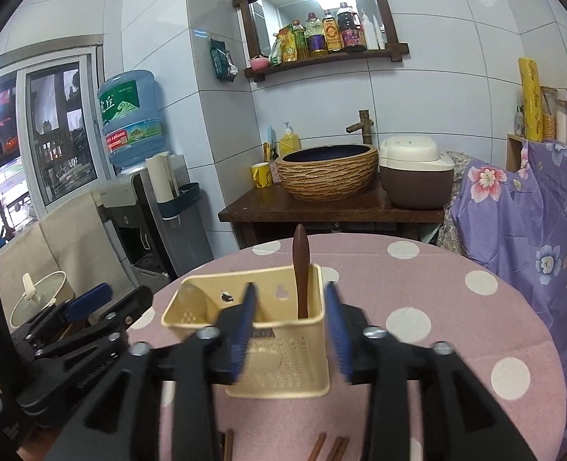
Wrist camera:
Prompt: Find the distance between the surface at <100, 235> and the surface at <379, 196>.
Response: 115.7 cm.

Prompt: Between the surface at <379, 196> and the surface at <228, 166>, which is nearer the lens?
Response: The surface at <379, 196>.

Prompt: What's the distance to the surface at <354, 45> from the camera position?
Response: 67.7 cm.

Prompt: depth of the surface at <314, 126>
Response: 102.9 cm.

Prompt: How much distance separates the camera from the surface at <100, 235>?
Response: 82.4 cm.

Prompt: What's the z-distance of the surface at <209, 52> from the camera?
Response: 72.9 cm.

